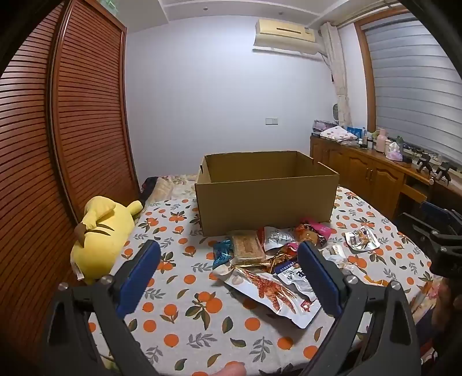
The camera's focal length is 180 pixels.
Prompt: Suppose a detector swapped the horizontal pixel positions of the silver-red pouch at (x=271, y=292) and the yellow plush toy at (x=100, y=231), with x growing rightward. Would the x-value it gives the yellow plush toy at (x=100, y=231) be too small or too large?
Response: too large

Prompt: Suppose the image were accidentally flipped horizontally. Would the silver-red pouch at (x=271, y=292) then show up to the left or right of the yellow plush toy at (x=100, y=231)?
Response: left

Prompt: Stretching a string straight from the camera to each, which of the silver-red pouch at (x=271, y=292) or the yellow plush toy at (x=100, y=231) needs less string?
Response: the silver-red pouch

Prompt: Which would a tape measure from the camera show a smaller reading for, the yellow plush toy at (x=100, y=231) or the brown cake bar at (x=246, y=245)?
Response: the brown cake bar

